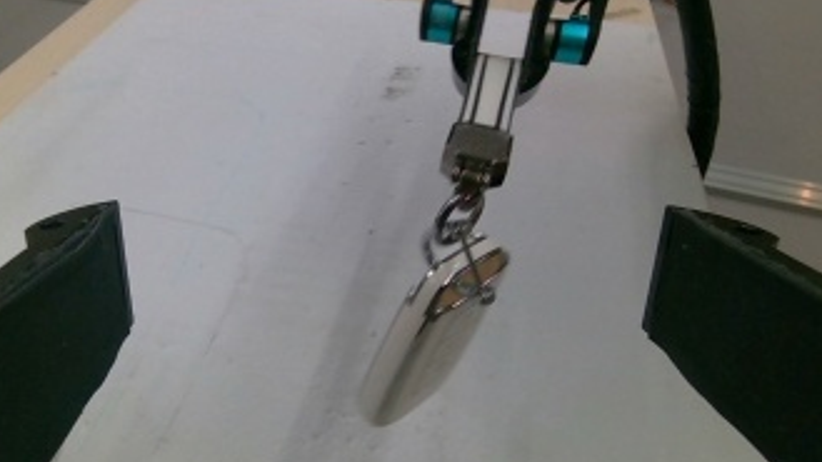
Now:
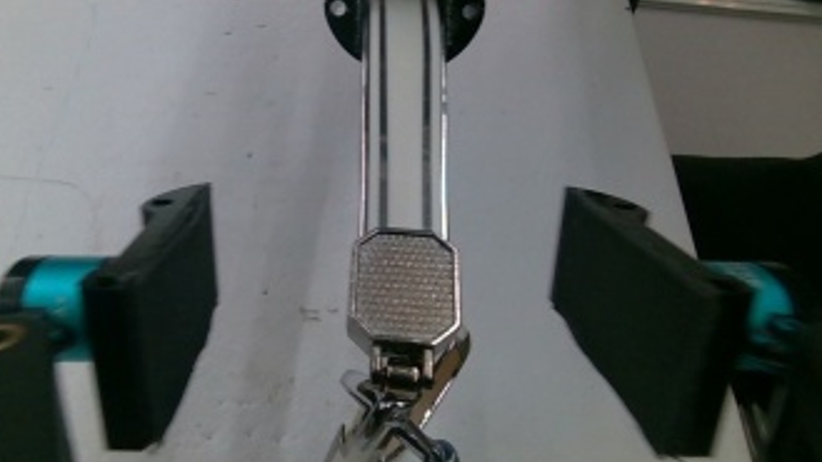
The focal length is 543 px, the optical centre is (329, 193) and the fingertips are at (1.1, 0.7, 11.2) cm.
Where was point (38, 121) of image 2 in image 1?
[211, 184]
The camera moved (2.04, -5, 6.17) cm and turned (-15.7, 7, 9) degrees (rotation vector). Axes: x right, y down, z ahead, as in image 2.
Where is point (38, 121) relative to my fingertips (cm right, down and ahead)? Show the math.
Same point in image 1: (211, 184)
Lens distortion: small
Without the rotation = (211, 184) rotated by (15.7, -7, -9) degrees = (121, 54)
Disparity in x = 121 - 38 = 83 px
Pixels from centre = 121 - 329 = -208 px
Depth = (focal length × move right - pixels from centre × move ahead) / disparity = (543 × 2.04 - (-208) × 6.17) / 83 = (1107.72 - (-1283.36)) / 83 = 2391.08 / 83 = 28.8 cm
Right of the camera ≈ -15.6 cm
Down from the camera ≈ -3.9 cm
From the fingertips = (right, down, depth) - fingertips = (-15.6, -3.9, 28.8) - (1.1, 0.7, 11.2) = (-16.7, -4.6, 17.6) cm
Is that point where the fingertips would close? no
